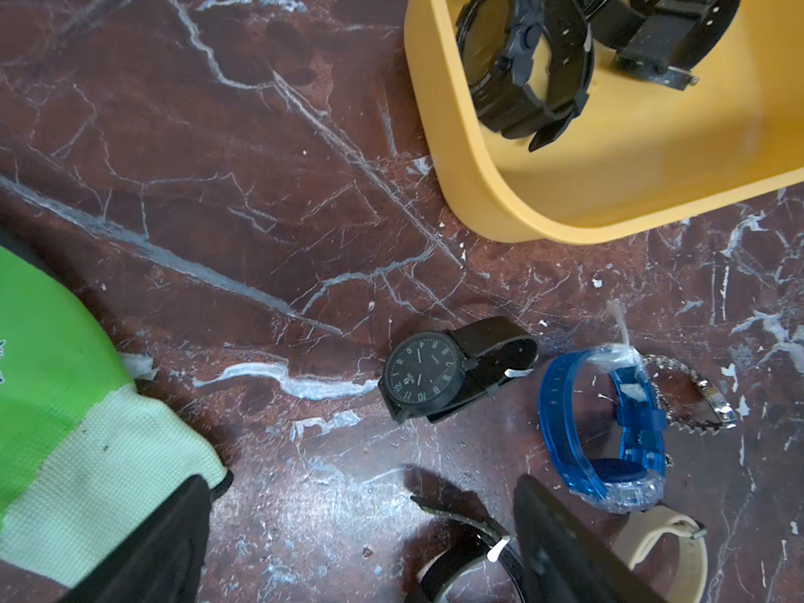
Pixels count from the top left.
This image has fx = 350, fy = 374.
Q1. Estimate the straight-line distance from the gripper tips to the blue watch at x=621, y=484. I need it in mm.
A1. Estimated at 152 millimetres.

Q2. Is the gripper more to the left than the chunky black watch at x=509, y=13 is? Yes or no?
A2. Yes.

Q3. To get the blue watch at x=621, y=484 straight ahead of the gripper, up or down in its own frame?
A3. In the gripper's own frame, the vertical direction toward the blue watch at x=621, y=484 is down.

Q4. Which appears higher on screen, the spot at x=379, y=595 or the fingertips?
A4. The fingertips are higher in the image.

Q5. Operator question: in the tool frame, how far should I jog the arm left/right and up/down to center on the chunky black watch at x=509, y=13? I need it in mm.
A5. Move 62 millimetres to the right and 121 millimetres up.

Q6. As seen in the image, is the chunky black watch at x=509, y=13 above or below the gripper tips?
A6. The chunky black watch at x=509, y=13 appears above the gripper tips in the image.

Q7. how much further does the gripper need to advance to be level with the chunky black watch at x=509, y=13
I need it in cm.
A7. Estimated 12.4 centimetres.

